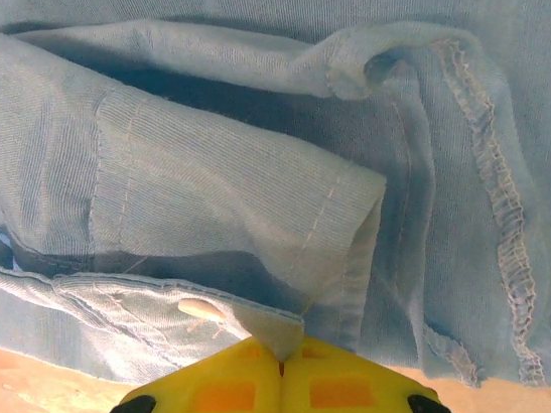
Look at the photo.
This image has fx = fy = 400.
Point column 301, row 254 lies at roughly 8.6 cm from the camera.
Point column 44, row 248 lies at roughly 10.5 cm from the camera.
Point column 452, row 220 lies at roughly 11.0 cm from the camera.
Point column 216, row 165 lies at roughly 8.4 cm from the camera.
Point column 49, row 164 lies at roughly 9.7 cm from the camera.
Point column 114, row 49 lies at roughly 10.6 cm from the camera.
